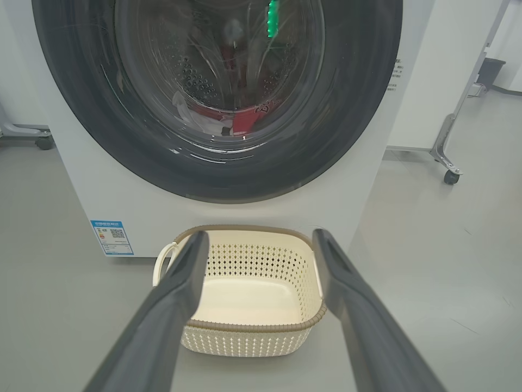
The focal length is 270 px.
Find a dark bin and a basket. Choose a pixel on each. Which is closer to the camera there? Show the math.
Dark bin: at (491, 67), depth ≈ 238.4 cm
Basket: at (261, 308), depth ≈ 56.6 cm
Compare the depths: 56.6 < 238.4
Closer: basket
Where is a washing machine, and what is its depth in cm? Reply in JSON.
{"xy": [220, 101], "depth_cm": 48.5}
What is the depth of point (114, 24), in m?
0.366
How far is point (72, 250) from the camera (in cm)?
66.2
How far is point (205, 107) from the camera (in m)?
0.492
